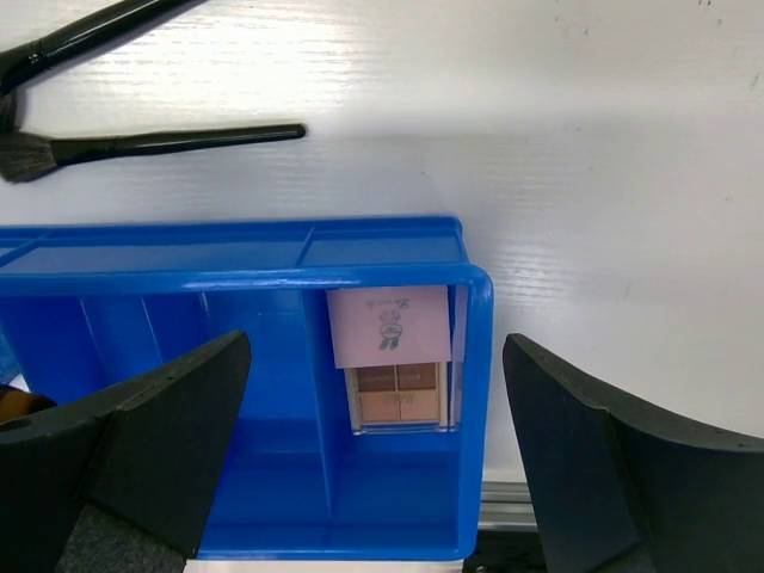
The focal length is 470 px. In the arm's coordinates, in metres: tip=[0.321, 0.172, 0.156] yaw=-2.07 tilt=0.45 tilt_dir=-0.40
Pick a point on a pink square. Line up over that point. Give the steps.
Pink square: pixel (388, 325)
Where the gripper would land: (386, 270)
Offset right in the image ~ -0.003 m
Offset up in the image ~ -0.063 m
Image right, in the arm's axes = (cos(yaw), sin(yaw)) = (cos(-2.07), sin(-2.07)) = (-0.479, -0.878)
Image up, in the arm's axes = (-sin(yaw), cos(yaw)) = (0.878, -0.479)
Move = offset right * image right + offset up * image up = -0.003 * (-0.479, -0.878) + (-0.063) * (0.878, -0.479) = (-0.054, 0.033) m
Target = tip + move = (0.321, 0.172) + (-0.054, 0.033) = (0.267, 0.205) m
Length of the move = sqrt((-0.054)**2 + 0.033**2) = 0.063 m
Lined up already (within 0.02 m)? 0.063 >= 0.02, so no
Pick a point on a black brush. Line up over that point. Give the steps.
Black brush: pixel (30, 155)
Where the gripper would land: (386, 270)
Offset right in the image ~ -0.205 m
Offset up in the image ~ 0.036 m
Image right, in the arm's axes = (cos(yaw), sin(yaw)) = (cos(-2.07), sin(-2.07)) = (-0.479, -0.878)
Image up, in the arm's axes = (-sin(yaw), cos(yaw)) = (0.878, -0.479)
Move = offset right * image right + offset up * image up = -0.205 * (-0.479, -0.878) + 0.036 * (0.878, -0.479) = (0.130, 0.163) m
Target = tip + move = (0.321, 0.172) + (0.130, 0.163) = (0.451, 0.335) m
Length of the move = sqrt(0.130**2 + 0.163**2) = 0.208 m
Lined up already (within 0.02 m)? 0.208 >= 0.02, so no
